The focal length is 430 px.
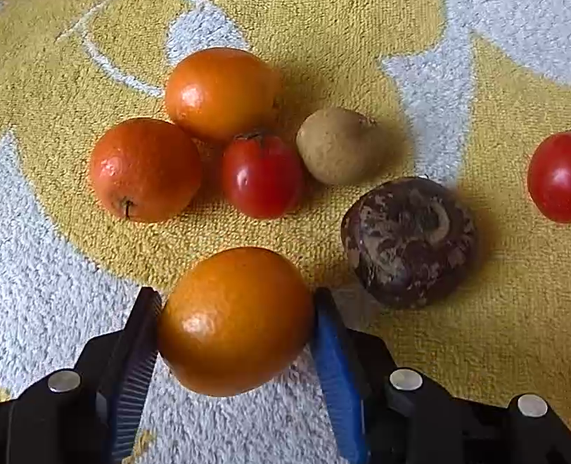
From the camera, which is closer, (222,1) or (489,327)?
(489,327)

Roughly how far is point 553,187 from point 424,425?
93mm

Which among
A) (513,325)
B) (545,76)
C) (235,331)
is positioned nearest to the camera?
(235,331)

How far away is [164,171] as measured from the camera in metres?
0.136

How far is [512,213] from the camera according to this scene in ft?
0.455

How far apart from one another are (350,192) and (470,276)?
5.2cm

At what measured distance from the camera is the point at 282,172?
0.454 feet

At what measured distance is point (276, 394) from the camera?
135mm

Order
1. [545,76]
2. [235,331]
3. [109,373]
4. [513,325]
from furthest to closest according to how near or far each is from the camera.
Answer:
1. [545,76]
2. [513,325]
3. [235,331]
4. [109,373]

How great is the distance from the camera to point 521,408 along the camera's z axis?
0.073m

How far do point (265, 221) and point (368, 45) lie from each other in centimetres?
8.7

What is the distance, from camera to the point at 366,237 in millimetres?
122

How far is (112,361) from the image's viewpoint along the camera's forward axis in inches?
3.36

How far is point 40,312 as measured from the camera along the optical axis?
158mm

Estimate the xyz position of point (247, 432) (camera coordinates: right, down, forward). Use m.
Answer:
(-0.011, 0.067, 0.132)

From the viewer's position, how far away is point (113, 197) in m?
0.138

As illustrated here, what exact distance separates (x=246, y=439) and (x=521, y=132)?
0.148 metres

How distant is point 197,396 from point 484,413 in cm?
9.5

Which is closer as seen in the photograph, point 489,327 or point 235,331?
point 235,331

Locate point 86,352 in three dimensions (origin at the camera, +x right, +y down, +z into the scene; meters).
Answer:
(-0.044, 0.028, 0.088)

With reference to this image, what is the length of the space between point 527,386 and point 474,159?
0.268 feet

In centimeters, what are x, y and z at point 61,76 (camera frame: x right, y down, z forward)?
(-11.8, -8.2, 19.7)

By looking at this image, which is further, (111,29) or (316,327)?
(111,29)
